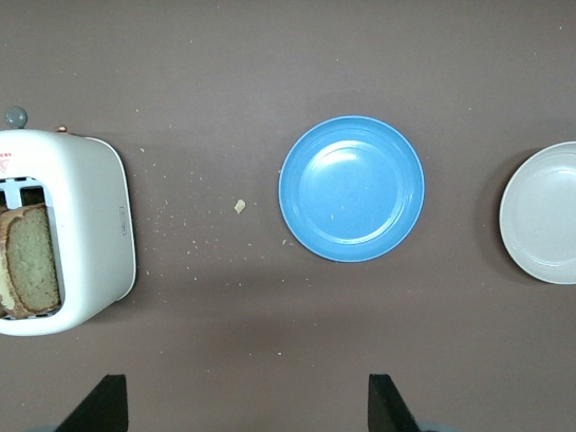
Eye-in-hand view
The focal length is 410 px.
**Question:** Check: the spot at pixel (490, 195) nearer than 58 inches to camera?
**Answer:** Yep

**Question:** What distance separates the spot at pixel (296, 108) from the camera? (in inches)
**Answer:** I'd say 22.7 inches.

**Question:** Is the spot at pixel (92, 248) nearer the camera than the spot at pixel (361, 335) is?
**Answer:** Yep

**Question:** Estimate how far from the lens the spot at pixel (134, 211) is. (in inches)
**Answer:** Looks like 22.8 inches.

**Question:** What is the depth value of the spot at pixel (410, 56)? (in inches)
**Answer:** It's roughly 22.6 inches from the lens.

**Question:** Give me the depth of the spot at pixel (74, 73). (in inches)
**Answer:** Looks like 22.1 inches.

